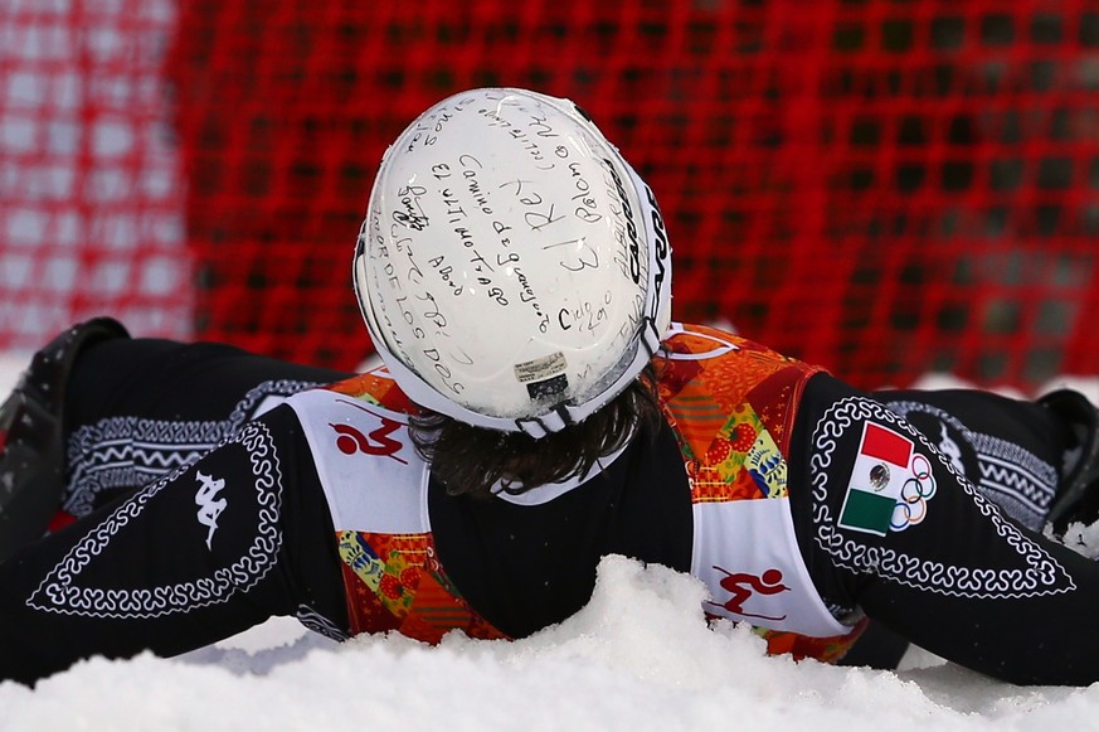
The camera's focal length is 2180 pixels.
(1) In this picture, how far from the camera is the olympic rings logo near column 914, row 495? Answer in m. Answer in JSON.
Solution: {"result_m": 1.69}
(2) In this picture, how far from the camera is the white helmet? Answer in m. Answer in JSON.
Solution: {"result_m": 1.63}
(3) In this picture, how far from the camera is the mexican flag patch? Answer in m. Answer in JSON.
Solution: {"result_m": 1.69}
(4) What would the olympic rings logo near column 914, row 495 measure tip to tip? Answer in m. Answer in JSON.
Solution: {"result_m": 0.06}
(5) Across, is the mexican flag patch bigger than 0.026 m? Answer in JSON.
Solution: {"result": true}
